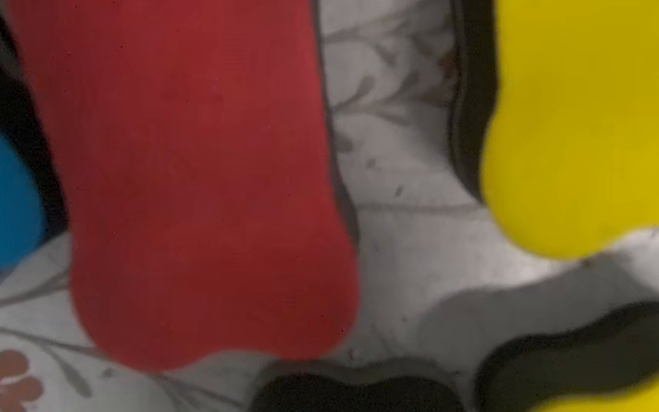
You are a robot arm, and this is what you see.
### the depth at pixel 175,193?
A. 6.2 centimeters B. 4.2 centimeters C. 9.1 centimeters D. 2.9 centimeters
A

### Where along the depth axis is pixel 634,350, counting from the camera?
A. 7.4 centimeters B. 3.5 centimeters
A

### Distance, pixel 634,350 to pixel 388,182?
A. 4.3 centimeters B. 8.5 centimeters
A

